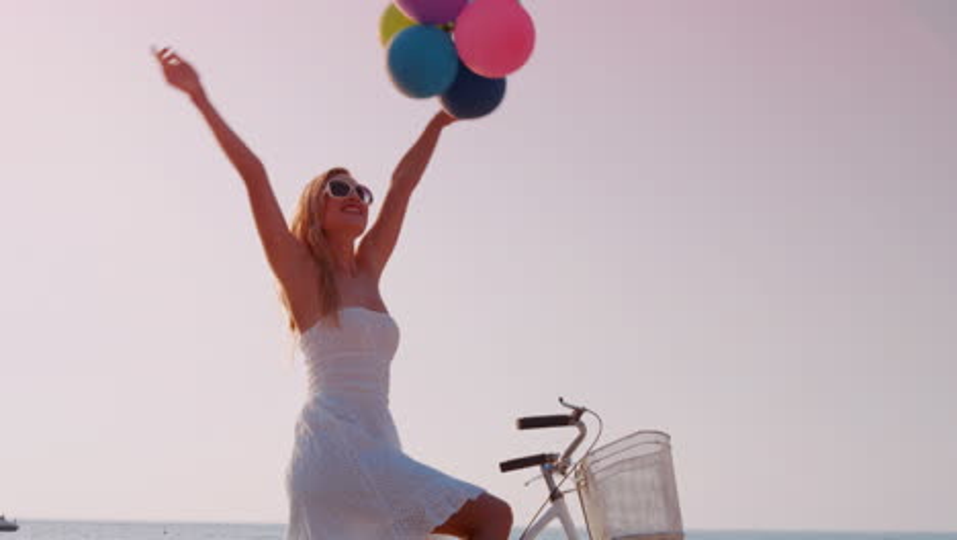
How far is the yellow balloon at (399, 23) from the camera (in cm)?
584.0
